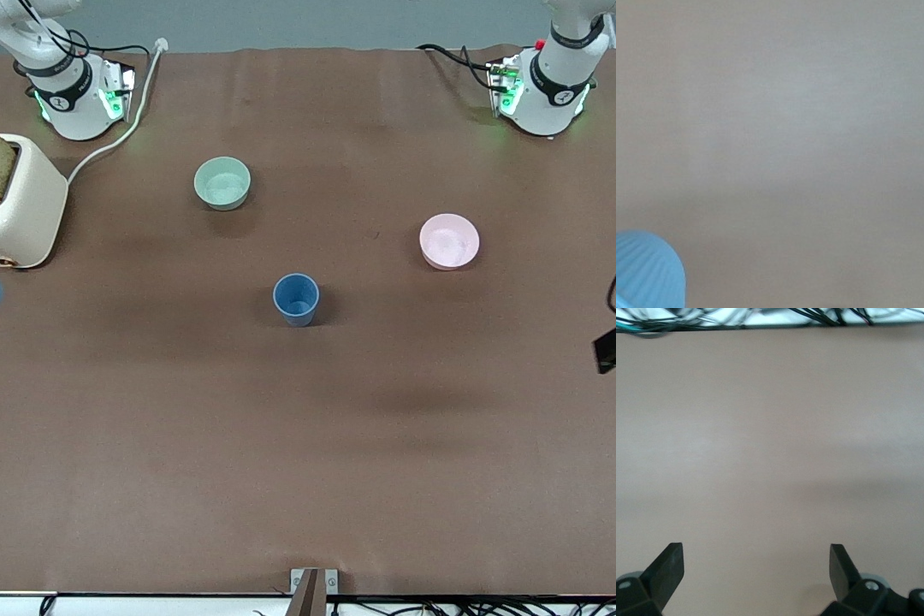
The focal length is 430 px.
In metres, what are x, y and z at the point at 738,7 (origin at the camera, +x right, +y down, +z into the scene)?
(-0.042, -0.187, 0.565)

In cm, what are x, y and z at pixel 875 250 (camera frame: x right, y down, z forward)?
(13.8, 12.9, 58.6)

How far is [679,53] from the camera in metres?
0.562

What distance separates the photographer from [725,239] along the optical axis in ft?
1.881

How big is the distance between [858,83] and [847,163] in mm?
102

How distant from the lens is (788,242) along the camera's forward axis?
0.579 meters

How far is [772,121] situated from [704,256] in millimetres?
204

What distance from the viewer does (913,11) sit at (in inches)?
22.79

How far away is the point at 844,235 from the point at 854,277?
0.059m

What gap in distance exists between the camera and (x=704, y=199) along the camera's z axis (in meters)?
0.570

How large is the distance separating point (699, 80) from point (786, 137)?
0.136 metres

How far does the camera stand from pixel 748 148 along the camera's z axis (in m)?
0.571

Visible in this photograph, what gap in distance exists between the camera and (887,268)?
58.8cm

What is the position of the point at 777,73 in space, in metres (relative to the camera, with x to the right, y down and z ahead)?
(0.007, -0.102, 0.571)

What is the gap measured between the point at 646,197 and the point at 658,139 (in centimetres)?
8.2

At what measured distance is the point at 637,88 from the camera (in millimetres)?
559

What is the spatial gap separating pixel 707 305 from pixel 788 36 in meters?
0.374

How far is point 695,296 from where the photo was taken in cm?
57.3
